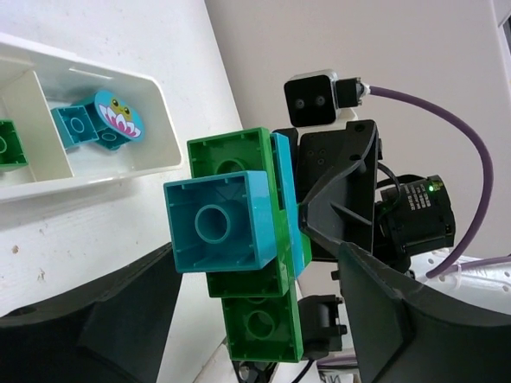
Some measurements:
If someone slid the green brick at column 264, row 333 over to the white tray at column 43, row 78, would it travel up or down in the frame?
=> up
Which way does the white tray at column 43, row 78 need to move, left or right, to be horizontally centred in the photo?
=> right
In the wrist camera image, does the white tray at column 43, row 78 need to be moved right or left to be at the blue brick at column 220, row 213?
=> right
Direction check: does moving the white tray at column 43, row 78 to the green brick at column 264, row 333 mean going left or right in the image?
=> right
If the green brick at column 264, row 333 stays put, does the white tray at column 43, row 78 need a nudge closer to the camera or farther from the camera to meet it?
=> closer
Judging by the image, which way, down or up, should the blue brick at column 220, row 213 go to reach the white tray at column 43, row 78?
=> up
